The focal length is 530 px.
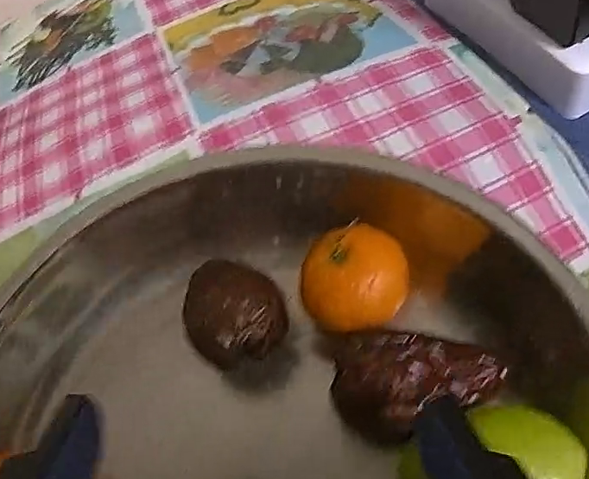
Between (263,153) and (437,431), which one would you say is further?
(263,153)

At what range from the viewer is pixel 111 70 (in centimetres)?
29.4

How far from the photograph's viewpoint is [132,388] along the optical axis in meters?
0.184

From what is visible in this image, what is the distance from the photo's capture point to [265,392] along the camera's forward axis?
177 millimetres

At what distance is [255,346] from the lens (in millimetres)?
164

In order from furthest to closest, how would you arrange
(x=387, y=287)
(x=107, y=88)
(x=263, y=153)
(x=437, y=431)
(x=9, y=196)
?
(x=107, y=88) > (x=9, y=196) > (x=263, y=153) > (x=387, y=287) > (x=437, y=431)

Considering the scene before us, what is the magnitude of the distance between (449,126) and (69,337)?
17.5 centimetres

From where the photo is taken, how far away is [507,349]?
0.526 feet

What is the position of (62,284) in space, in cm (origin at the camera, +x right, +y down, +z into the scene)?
(-8.8, 1.6, 18.7)

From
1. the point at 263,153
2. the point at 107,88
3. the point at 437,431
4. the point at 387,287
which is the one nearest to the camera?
the point at 437,431

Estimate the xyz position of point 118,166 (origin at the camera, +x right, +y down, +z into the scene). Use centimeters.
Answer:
(-8.0, -3.4, 23.4)

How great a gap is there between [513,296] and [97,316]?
15.1 centimetres

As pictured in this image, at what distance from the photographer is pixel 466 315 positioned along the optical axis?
6.71 inches

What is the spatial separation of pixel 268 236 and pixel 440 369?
0.082m

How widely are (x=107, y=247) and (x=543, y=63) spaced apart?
20.3 centimetres

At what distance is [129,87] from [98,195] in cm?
7.8

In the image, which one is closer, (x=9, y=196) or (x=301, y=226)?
(x=301, y=226)

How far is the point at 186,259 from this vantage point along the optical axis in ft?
0.654

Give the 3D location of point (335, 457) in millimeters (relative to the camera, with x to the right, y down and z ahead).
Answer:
(14, 70, 162)

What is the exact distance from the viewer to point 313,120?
22.6 cm

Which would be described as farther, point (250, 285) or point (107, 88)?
point (107, 88)

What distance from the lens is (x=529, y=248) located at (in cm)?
15.2

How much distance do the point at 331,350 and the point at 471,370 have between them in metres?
0.052
